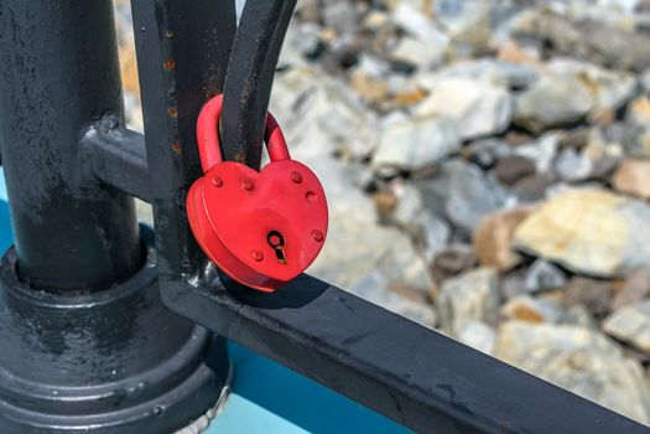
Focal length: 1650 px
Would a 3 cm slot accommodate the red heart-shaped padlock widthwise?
No

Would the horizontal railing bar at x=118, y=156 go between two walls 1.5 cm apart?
No

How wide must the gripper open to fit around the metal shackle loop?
3.6 cm

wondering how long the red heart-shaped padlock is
7.5 cm

